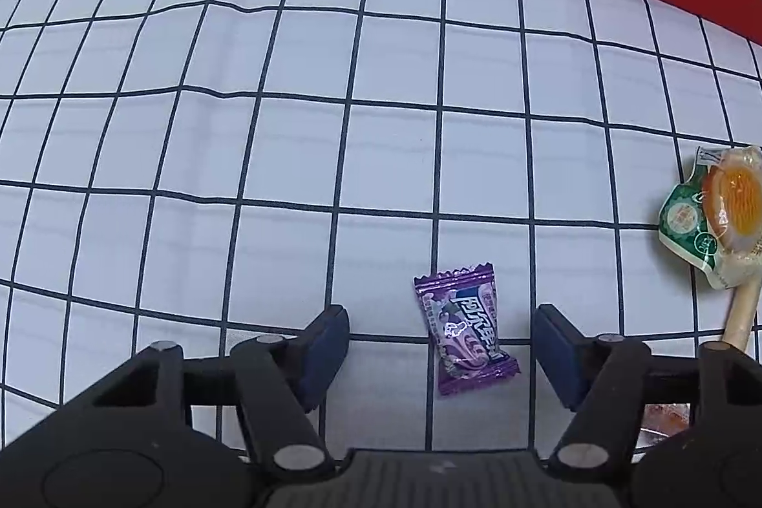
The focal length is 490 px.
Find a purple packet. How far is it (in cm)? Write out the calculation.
Pixel: (459, 300)
Edges: (453, 270), (480, 386)
Span in the image = sqrt((480 - 453)^2 + (386 - 270)^2) = 119 px
Physical span ≈ 4.2 cm
Distance = focal length * physical span / span in the image = 490 * 4.2 / 119 = 17.3 cm
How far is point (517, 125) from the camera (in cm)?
20.1
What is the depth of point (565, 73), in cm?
21.3
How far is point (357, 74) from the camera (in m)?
0.198
